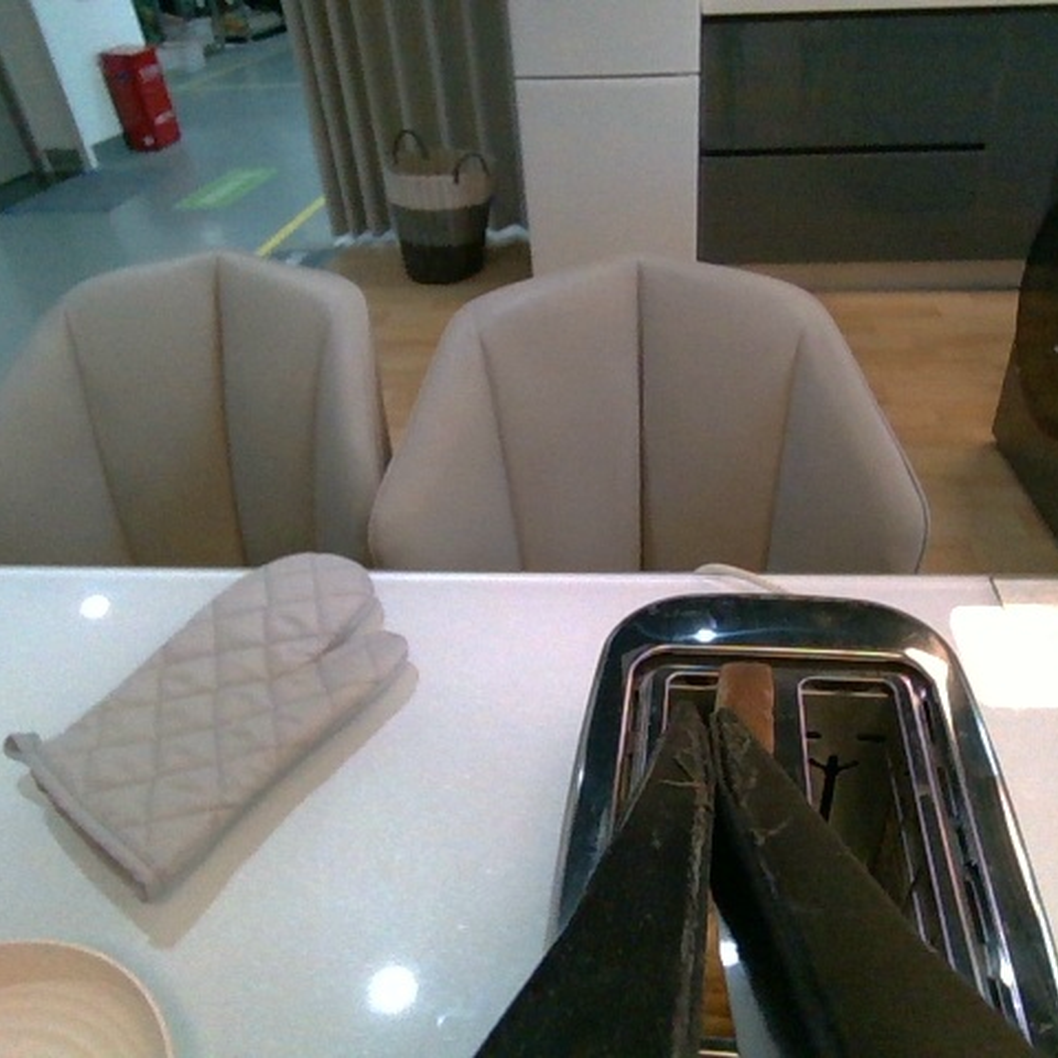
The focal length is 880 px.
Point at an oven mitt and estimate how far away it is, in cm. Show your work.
Position in the image: (289, 651)
Opposite edges: (75, 824), (359, 565)
Apparent size = √((359 − 75)² + (824 − 565)²) = 384 px
Physical size ≈ 25.9 cm
Depth = focal length × physical size ÷ apparent size = 880 × 25.9 ÷ 384 = 59.4 cm
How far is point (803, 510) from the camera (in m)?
0.835
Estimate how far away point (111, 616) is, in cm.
68.5
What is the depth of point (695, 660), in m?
0.363
